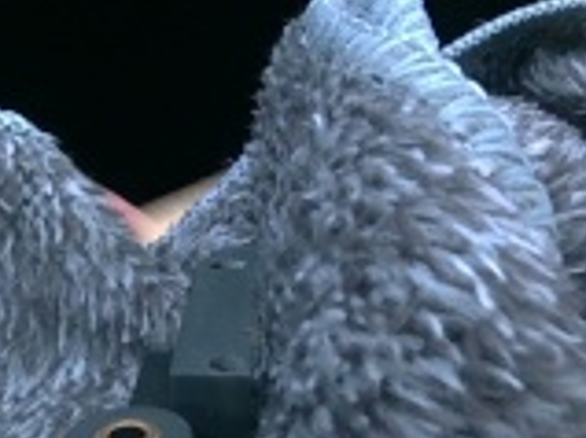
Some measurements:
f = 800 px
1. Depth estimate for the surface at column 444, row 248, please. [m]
Close to 0.073 metres.
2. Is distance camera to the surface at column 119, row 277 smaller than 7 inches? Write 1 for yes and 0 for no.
1
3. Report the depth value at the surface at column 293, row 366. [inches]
It's 3.0 inches away.
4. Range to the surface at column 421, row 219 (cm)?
About 7.5 centimetres.
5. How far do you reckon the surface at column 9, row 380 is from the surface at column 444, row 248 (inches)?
Just about 2.7 inches.
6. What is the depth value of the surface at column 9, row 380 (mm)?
Looks like 111 millimetres.
